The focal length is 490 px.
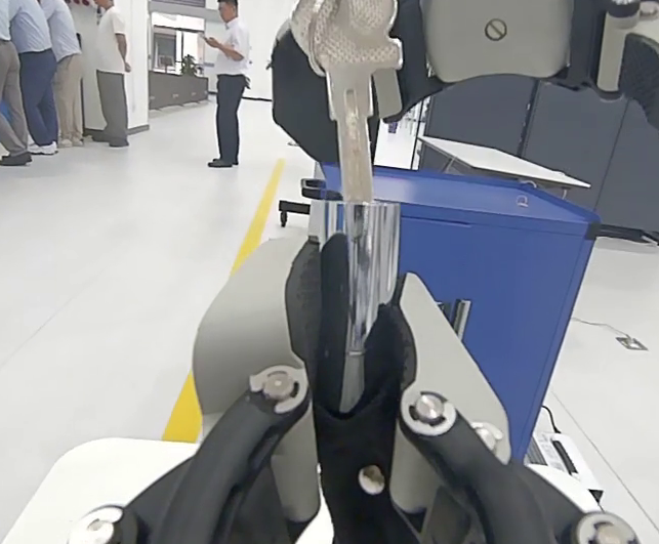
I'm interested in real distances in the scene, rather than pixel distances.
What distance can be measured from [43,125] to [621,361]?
199.89 inches

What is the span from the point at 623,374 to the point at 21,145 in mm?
4740

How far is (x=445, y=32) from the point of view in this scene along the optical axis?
0.652 feet

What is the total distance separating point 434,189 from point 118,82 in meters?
5.12

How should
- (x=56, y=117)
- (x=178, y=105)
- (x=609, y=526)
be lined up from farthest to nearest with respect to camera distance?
(x=178, y=105), (x=56, y=117), (x=609, y=526)

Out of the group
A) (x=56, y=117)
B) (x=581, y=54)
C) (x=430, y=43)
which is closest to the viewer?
(x=581, y=54)

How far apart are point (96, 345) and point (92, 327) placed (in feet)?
0.48

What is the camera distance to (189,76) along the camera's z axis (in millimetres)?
6801

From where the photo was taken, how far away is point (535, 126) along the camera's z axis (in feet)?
12.90

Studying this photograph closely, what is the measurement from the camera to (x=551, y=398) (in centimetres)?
192.3

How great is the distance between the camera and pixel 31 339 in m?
1.82

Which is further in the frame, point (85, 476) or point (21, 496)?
point (21, 496)

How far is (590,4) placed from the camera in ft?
0.54

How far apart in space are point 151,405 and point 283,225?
6.696 ft

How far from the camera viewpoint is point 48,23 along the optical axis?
4646 millimetres

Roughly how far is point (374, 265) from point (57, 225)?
329.0 centimetres

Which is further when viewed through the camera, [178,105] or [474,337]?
[178,105]

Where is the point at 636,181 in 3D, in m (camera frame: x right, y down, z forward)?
(2.704, -0.798, 4.135)

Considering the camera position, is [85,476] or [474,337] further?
[474,337]

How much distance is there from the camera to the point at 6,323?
1.91 meters

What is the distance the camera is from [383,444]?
11.0 cm

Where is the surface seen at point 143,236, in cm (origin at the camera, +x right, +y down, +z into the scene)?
(-109.9, -21.2, 296.3)

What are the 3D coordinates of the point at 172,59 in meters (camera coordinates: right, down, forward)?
(-2.113, -2.860, 6.724)
